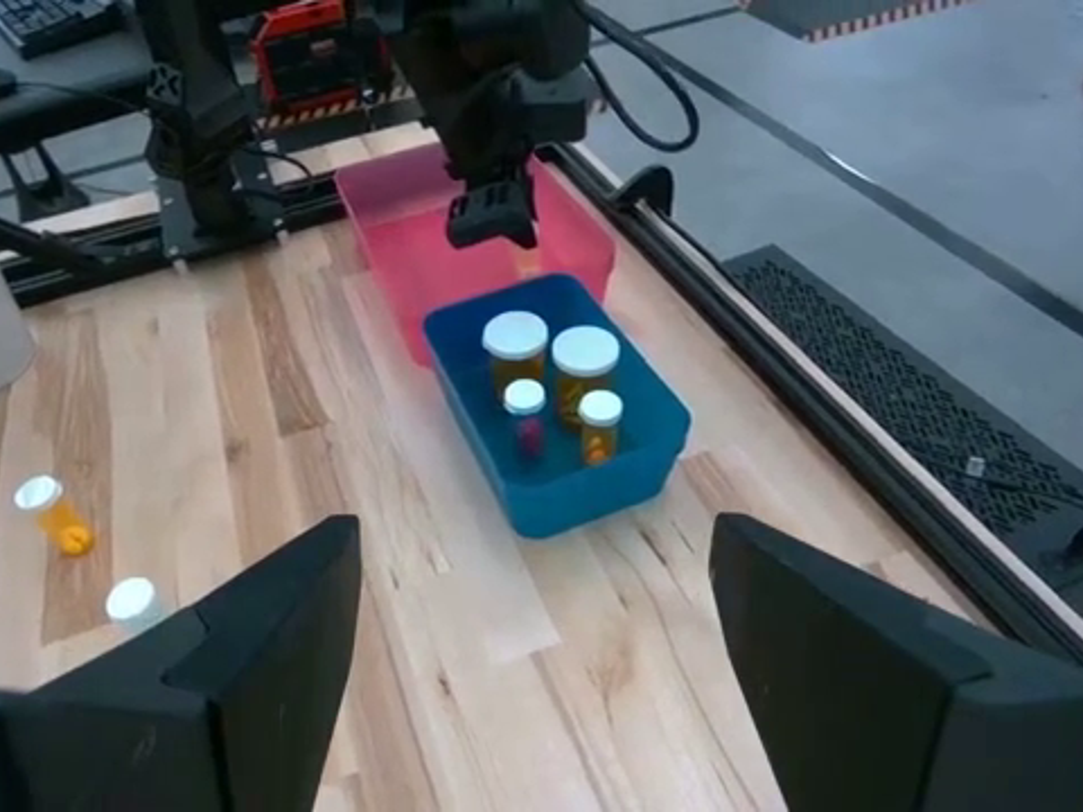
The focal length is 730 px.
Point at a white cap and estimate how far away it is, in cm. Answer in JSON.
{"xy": [587, 346], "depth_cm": 51.0}
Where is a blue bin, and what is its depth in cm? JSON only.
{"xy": [558, 495], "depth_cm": 45.6}
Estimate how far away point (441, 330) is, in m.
0.591
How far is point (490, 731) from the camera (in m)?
0.402
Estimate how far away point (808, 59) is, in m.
2.906
